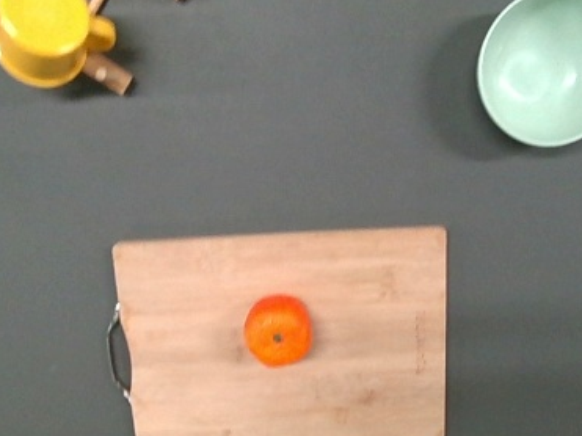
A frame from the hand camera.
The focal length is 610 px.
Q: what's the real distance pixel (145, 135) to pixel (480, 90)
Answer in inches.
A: 12.4 in
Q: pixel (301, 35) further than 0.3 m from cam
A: yes
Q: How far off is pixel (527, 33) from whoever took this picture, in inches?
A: 22.6 in
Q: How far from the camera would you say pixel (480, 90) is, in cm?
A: 54.7 cm
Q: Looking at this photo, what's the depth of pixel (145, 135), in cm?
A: 60.2 cm
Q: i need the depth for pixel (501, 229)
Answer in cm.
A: 61.4 cm
